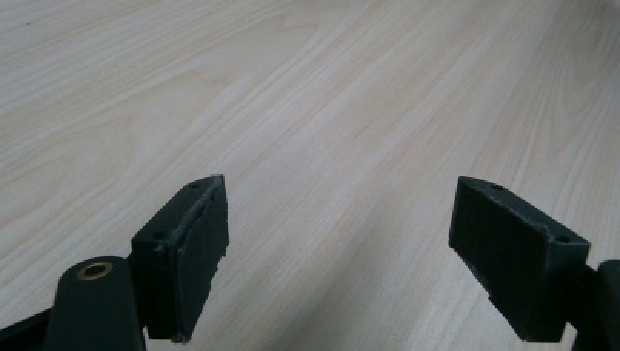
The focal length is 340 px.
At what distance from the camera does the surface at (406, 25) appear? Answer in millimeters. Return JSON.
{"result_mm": 241}
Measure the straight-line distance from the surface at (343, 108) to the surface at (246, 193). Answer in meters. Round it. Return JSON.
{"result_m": 0.08}
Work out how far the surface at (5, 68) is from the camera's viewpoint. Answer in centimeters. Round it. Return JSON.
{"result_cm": 17}
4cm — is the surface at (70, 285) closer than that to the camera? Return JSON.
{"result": false}
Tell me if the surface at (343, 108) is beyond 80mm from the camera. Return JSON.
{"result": true}
